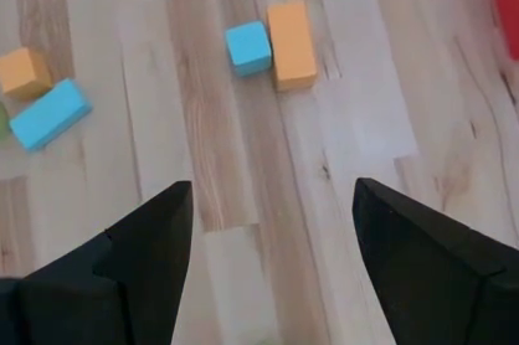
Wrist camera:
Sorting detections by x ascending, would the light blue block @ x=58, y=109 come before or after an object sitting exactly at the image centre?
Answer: before
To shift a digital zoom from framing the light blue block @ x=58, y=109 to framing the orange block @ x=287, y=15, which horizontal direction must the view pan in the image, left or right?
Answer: right
